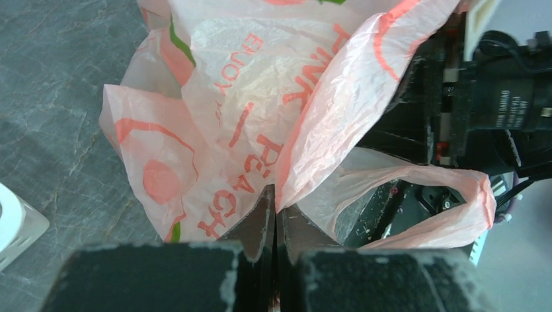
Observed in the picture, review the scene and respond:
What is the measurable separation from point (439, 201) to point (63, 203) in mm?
381

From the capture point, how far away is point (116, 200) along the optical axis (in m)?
0.23

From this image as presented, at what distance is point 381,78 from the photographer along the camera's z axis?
0.11 meters

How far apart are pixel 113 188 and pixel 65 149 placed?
4.7cm

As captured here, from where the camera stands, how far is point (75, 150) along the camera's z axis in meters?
0.23

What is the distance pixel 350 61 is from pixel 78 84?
23.9 cm

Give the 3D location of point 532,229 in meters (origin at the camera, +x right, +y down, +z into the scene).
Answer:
(0.371, 0.105, 0.402)

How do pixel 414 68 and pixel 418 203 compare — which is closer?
pixel 414 68

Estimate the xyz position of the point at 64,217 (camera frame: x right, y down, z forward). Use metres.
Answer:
(-0.155, 0.045, 0.211)

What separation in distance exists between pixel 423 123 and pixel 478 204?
2.86 inches

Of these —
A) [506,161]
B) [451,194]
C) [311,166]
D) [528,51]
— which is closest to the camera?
[311,166]

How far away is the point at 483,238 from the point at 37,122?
0.49 metres

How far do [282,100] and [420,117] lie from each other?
0.16 meters

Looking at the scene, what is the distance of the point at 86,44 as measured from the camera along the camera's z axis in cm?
25.4

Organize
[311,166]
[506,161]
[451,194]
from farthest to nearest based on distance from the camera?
[451,194] > [506,161] > [311,166]

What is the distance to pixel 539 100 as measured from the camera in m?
0.17

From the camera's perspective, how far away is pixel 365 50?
0.10 meters

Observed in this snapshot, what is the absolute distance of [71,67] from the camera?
0.799ft

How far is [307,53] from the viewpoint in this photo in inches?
4.39

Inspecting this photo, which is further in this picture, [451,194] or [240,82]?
[451,194]

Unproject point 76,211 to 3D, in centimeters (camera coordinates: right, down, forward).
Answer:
(-14.9, 4.2, 21.5)

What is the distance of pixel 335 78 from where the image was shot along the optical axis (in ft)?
0.34

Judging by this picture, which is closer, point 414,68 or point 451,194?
point 414,68
